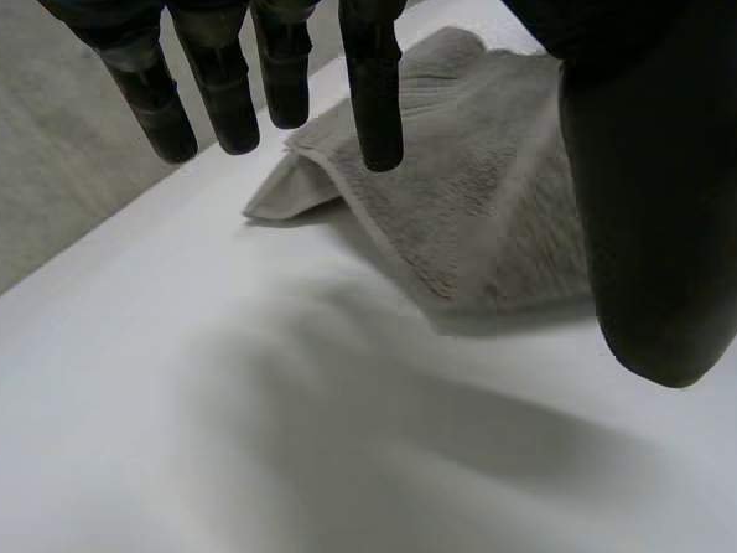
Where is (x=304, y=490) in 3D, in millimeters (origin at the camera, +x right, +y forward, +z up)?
(-21, 162, -72)

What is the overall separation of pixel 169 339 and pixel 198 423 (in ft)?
0.269

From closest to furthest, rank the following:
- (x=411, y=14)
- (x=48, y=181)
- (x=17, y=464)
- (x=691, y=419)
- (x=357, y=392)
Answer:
(x=691, y=419), (x=357, y=392), (x=17, y=464), (x=48, y=181), (x=411, y=14)

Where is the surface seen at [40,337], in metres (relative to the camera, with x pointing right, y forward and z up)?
(-0.242, 0.361, -0.045)

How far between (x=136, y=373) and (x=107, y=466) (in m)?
0.060

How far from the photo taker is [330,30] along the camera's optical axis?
0.765 m

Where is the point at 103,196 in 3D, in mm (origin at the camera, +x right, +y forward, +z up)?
(-311, 574, 94)

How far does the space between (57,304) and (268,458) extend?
320mm

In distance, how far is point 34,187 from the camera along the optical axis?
526 millimetres

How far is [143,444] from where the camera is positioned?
0.212m

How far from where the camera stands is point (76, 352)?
0.313 m

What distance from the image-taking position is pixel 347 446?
170 mm

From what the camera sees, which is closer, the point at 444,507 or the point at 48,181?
the point at 444,507

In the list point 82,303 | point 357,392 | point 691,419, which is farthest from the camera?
point 82,303

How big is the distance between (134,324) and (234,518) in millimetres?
186

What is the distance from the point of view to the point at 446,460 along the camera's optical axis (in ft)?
0.504

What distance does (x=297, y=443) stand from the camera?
0.179 meters

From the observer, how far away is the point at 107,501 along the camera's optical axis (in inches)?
7.60

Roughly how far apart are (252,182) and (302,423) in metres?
0.303

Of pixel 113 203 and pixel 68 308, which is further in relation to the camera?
pixel 113 203

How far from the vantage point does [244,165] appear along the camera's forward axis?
501mm

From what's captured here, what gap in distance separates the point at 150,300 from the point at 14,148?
32.6 centimetres
